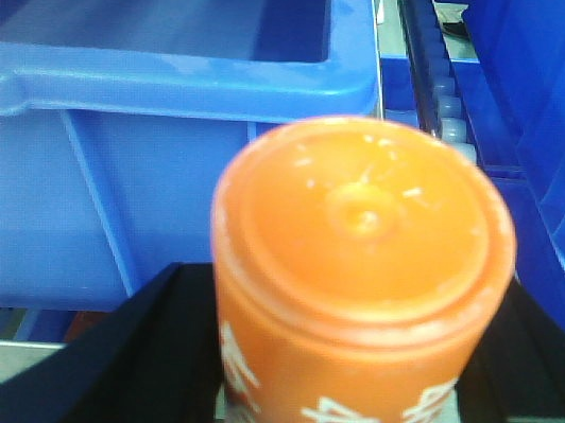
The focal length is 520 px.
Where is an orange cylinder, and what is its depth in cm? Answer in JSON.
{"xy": [361, 222], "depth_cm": 7.7}
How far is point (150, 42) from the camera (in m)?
0.505
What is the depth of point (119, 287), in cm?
26.5
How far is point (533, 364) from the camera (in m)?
0.077
